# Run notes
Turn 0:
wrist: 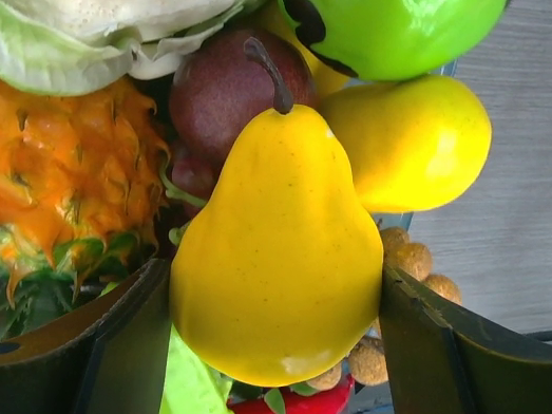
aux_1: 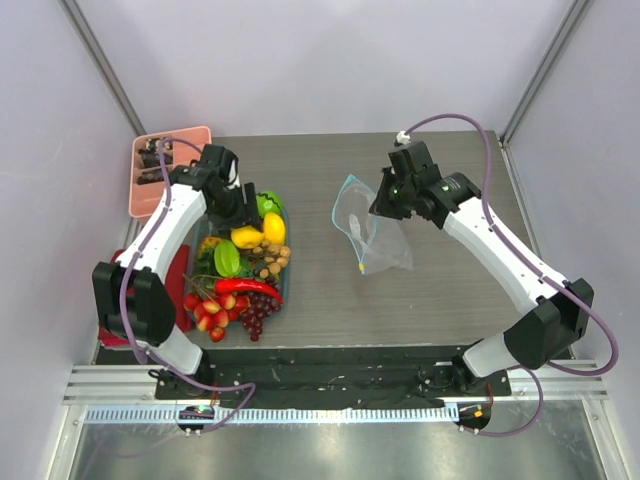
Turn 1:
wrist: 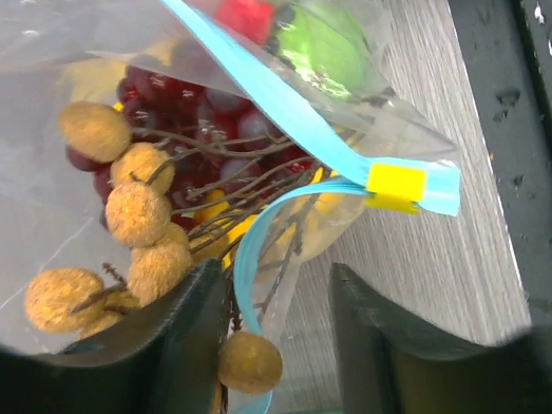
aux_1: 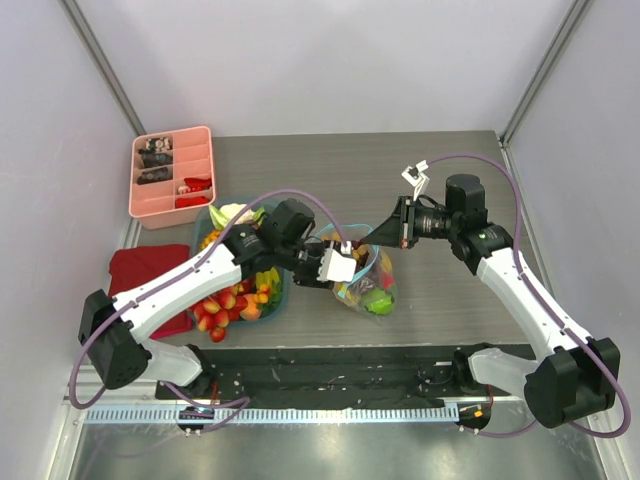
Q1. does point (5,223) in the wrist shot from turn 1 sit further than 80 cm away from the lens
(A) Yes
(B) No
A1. (B) No

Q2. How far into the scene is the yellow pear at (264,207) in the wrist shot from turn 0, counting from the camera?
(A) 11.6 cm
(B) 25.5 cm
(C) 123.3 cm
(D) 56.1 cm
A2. (A) 11.6 cm

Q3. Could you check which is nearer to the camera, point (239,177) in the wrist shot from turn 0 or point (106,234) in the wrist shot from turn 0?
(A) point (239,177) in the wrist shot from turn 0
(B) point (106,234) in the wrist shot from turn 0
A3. (A) point (239,177) in the wrist shot from turn 0

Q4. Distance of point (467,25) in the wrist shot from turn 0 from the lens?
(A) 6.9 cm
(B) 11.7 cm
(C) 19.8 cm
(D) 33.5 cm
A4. (B) 11.7 cm

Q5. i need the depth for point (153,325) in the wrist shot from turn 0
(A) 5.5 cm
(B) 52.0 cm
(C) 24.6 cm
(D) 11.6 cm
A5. (D) 11.6 cm

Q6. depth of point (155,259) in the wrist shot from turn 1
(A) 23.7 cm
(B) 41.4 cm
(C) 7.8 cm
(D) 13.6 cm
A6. (D) 13.6 cm

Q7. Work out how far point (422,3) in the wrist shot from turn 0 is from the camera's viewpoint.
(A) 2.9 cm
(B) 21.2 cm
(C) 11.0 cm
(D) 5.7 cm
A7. (C) 11.0 cm

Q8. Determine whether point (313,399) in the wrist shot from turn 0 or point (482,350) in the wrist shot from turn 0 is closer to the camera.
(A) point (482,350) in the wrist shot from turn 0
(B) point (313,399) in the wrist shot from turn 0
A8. (A) point (482,350) in the wrist shot from turn 0

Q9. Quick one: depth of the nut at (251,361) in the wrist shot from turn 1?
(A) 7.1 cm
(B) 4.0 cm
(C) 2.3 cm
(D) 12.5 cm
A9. (D) 12.5 cm

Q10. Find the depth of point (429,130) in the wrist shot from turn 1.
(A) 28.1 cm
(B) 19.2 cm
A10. (A) 28.1 cm

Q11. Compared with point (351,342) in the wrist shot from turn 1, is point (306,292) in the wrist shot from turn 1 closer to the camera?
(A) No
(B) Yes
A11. (A) No

